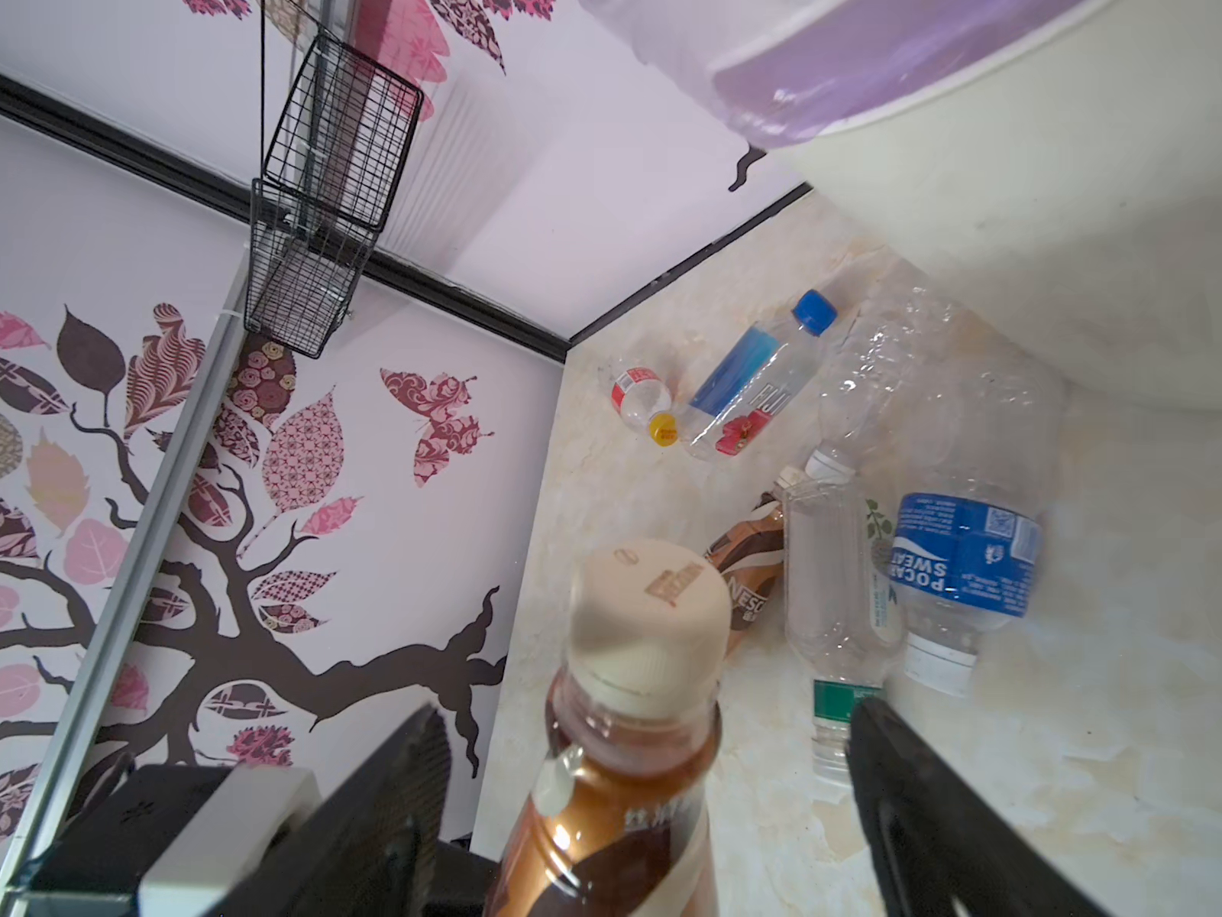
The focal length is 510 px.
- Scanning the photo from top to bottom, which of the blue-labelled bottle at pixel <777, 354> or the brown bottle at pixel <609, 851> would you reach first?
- The blue-labelled bottle
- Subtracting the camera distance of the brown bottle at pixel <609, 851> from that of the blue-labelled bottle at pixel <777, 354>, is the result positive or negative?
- Positive
